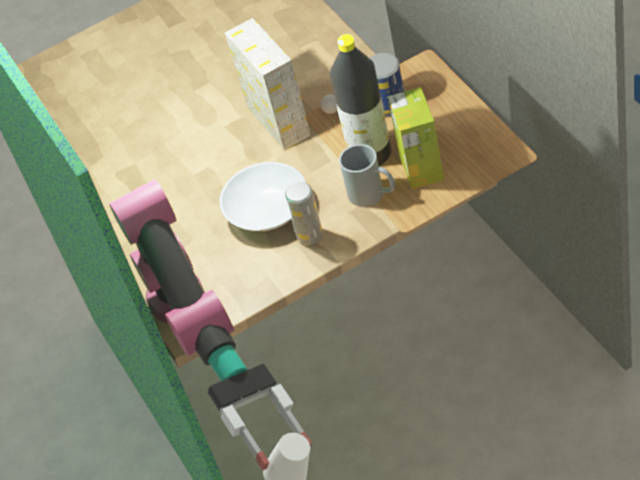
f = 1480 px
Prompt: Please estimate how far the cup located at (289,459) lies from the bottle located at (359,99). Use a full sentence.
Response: The distance separating the cup located at (289,459) and the bottle located at (359,99) is roughly 0.77 m.

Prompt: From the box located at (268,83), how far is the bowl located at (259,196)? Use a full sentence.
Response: The distance of the box located at (268,83) from the bowl located at (259,196) is about 0.23 m.

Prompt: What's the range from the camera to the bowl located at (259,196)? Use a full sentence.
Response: The scene depth at the bowl located at (259,196) is 2.98 m.

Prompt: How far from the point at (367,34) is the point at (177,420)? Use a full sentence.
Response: The point at (177,420) and the point at (367,34) are 1.87 m apart.

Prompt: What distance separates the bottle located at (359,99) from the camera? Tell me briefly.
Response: The depth of the bottle located at (359,99) is 2.83 m.

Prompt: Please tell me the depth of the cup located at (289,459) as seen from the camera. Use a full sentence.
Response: Along the camera's viewing axis, the cup located at (289,459) is 2.39 m out.

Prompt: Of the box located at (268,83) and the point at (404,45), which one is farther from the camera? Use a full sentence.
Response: Of the point at (404,45) and the box located at (268,83), the more remote from the camera is the point at (404,45).

